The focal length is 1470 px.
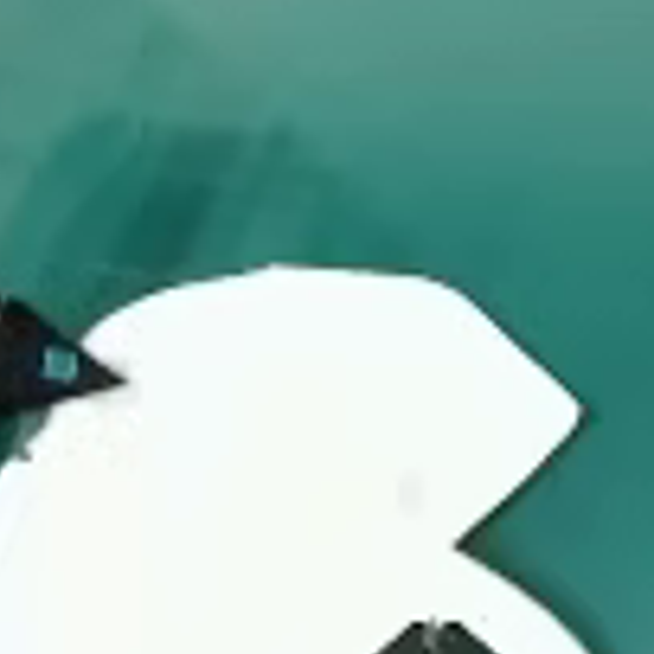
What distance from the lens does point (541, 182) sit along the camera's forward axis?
2.068 ft

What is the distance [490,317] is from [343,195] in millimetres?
110

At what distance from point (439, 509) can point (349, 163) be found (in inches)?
7.58

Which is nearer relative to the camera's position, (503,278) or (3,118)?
(503,278)

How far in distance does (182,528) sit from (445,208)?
18.3 centimetres

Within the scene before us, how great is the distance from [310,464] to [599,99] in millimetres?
199

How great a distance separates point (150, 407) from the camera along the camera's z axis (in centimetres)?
68.6

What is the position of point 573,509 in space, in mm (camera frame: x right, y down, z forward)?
(94, 69, 552)

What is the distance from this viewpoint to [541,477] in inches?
22.27

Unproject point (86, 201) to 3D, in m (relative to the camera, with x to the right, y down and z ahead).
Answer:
(-0.127, -0.065, 0.785)

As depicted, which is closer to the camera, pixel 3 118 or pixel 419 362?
pixel 419 362

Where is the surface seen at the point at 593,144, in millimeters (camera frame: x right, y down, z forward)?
(112, -77, 626)

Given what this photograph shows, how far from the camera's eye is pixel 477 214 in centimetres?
64.2

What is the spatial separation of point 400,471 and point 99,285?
0.744 feet

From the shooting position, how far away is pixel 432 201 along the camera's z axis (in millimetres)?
657

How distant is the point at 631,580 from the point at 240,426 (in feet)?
0.657

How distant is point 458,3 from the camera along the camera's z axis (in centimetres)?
70.4

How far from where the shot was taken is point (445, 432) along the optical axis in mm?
593

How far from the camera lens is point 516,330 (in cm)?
60.7

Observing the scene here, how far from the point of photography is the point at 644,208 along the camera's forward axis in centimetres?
59.8

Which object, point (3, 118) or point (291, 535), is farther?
point (3, 118)
